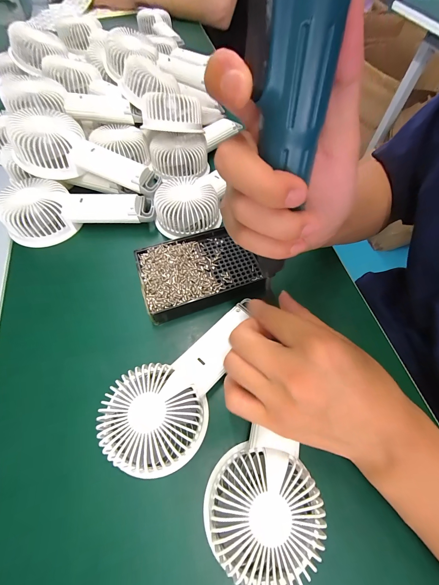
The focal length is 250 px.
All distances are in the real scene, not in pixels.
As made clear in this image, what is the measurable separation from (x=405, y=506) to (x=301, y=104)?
23.5cm

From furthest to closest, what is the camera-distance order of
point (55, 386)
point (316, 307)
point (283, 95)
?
1. point (316, 307)
2. point (55, 386)
3. point (283, 95)

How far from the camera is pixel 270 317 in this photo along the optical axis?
0.180 m

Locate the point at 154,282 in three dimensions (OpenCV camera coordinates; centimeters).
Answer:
(-6.9, -0.8, 27.3)

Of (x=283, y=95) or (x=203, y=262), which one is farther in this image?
(x=203, y=262)

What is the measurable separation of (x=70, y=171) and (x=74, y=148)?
0.028 m

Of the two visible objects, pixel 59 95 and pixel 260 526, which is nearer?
pixel 260 526

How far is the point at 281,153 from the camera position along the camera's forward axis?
0.426 ft

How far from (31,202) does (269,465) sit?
14.49 inches

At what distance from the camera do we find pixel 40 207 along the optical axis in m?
0.313

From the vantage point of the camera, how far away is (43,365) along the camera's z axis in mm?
254

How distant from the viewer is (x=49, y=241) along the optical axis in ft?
1.072

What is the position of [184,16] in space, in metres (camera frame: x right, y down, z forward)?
(-0.089, -0.729, 0.708)

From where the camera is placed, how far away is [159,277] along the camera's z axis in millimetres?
276

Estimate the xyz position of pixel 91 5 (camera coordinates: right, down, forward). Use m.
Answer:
(-0.342, -0.771, 0.736)

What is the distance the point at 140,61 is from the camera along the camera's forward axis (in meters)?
0.383

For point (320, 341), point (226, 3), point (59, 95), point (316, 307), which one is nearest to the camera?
point (320, 341)

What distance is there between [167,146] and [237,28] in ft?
2.233

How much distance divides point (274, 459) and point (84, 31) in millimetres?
705

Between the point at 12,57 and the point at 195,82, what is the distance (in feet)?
0.955

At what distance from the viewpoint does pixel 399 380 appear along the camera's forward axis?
23.4cm

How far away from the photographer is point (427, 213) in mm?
256

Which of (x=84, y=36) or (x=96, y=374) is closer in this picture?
(x=96, y=374)
